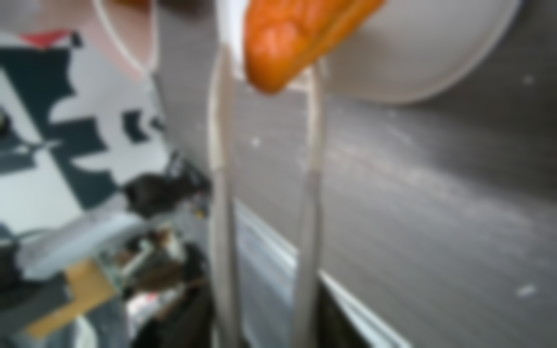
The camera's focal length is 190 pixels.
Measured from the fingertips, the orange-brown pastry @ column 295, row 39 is 10.6cm away.
